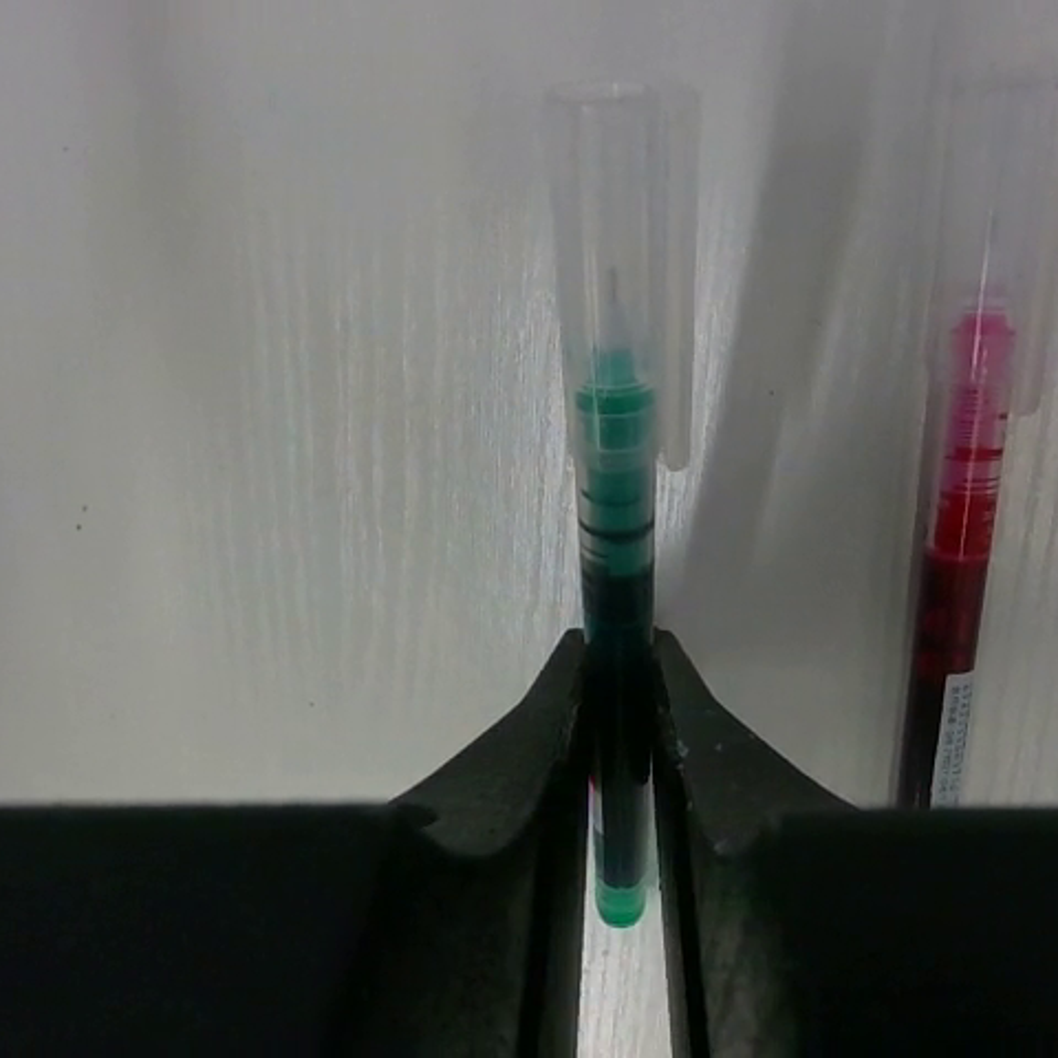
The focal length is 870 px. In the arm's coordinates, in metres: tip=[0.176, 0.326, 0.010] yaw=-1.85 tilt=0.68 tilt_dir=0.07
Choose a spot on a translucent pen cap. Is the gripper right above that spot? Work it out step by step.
Translucent pen cap: pixel (622, 142)
Where the gripper would land: (626, 643)
Gap right in the image ≈ 0.000 m
Gap up in the image ≈ 0.082 m
Image right, in the arm's axes = (cos(yaw), sin(yaw)) = (cos(-1.85), sin(-1.85)) = (-0.276, -0.961)
Image up, in the arm's axes = (-sin(yaw), cos(yaw)) = (0.961, -0.276)
Move = gap right * image right + gap up * image up = 0.000 * (-0.276, -0.961) + 0.082 * (0.961, -0.276) = (0.079, -0.023) m
Goal = tip + move = (0.176, 0.326) + (0.079, -0.023) = (0.255, 0.303) m
Length of the move = sqrt(0.079^2 + (-0.023)^2) = 0.082 m
Lined up (within 0.02 m)? 0.082 >= 0.02, so no
